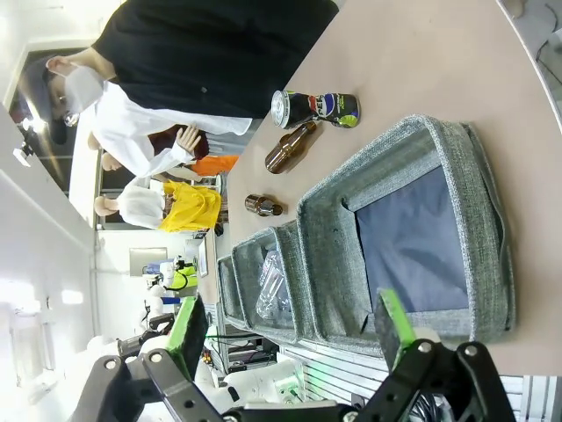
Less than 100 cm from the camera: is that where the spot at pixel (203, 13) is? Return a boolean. true
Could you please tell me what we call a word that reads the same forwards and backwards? A palindrome.
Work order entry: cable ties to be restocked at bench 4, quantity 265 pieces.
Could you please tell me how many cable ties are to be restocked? The work order calls for 265 pieces.
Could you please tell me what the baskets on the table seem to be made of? They seem to be made of a woven grey fabric.
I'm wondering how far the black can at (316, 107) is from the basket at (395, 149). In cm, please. 16.9 cm
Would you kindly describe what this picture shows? A sideways view from a gripper with green-tipped fingers shows a table holding grey bins, a drink can and brown bottles, with people and robotic equipment in the background.
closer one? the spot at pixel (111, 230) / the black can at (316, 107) the black can at (316, 107)
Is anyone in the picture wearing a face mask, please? Yes, someone is.
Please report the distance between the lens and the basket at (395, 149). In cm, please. 33.0 cm
